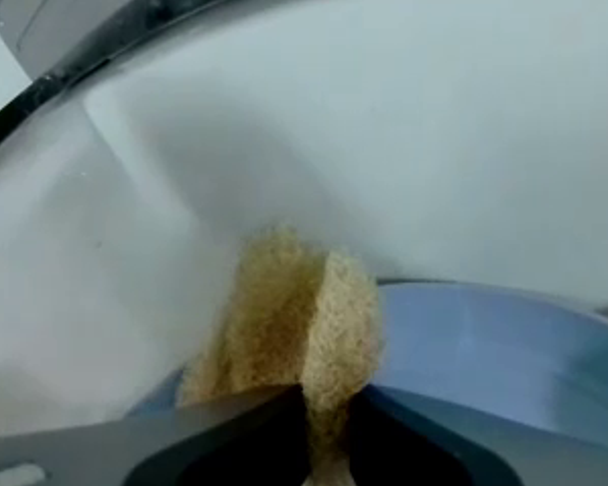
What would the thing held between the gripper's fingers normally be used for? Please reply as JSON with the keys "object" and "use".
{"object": "sponge", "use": "scrubbing and cleaning surfaces or dishes"}
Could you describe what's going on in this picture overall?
A gripper with dark fingertips is pinching a tan, rough-textured, sponge-like piece, which is folded up between its fingers. Behind it are a smooth whitish surface with a dark edge at the upper left and a curved pale blue surface at the lower right.
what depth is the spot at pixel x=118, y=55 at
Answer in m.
about 0.115 meters
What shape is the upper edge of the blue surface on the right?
A gentle curve, like an arc
